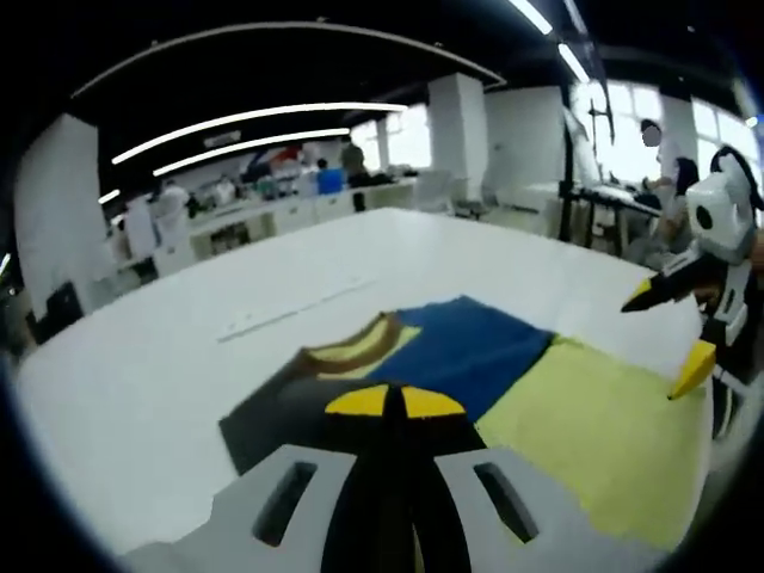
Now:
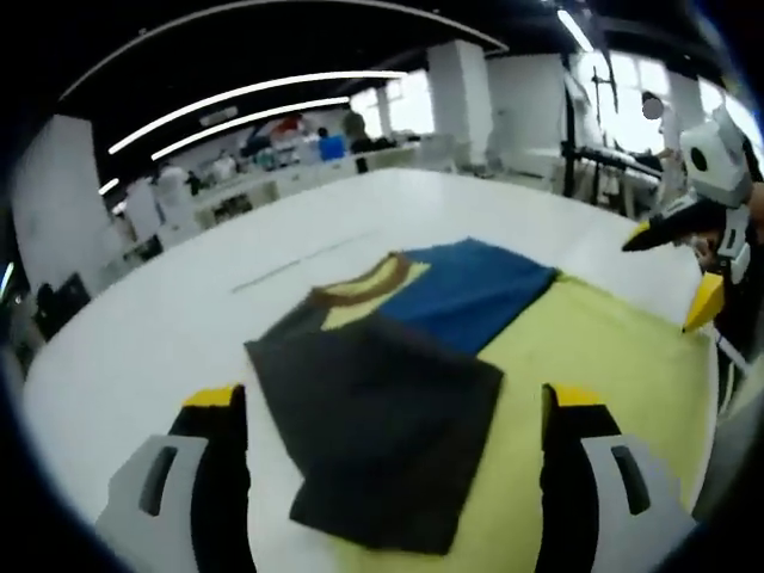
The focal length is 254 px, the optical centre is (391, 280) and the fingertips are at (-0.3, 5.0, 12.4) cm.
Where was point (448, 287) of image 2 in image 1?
[441, 352]
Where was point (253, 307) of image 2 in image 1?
[238, 364]
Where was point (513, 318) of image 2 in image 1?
[510, 385]
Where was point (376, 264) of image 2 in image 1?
[366, 325]
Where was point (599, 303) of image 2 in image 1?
[596, 367]
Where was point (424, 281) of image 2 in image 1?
[415, 346]
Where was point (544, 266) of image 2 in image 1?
[540, 329]
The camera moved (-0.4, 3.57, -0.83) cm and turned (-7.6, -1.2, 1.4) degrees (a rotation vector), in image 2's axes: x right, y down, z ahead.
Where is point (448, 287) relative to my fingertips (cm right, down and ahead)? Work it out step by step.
In image 1: (441, 352)
Lens distortion: too large to triangulate
Estimated depth ≈ 26.8 cm
Right of the camera = (x - centre x) * depth / focal length = (448 - 391) * 26.8 / 254 = 6.0 cm
Down from the camera = (y - centre y) * depth / focal length = (287 - 280) * 26.8 / 254 = 0.7 cm
Offset = (right, down, depth) - fingertips = (6.0, 0.7, 26.8) - (-0.3, 5.0, 12.4) = (6.3, -4.3, 14.4) cm
Would closing now pinch that exact spot? no
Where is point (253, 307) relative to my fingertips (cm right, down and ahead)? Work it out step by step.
In image 1: (238, 364)
Lens distortion: too large to triangulate
Estimated depth ≈ 29.0 cm
Right of the camera ≈ -17.7 cm
Down from the camera ≈ 3.5 cm
Offset = (right, down, depth) - fingertips = (-17.7, 3.5, 29.0) - (-0.3, 5.0, 12.4) = (-17.4, -1.5, 16.6) cm
Would closing now pinch that exact spot? no
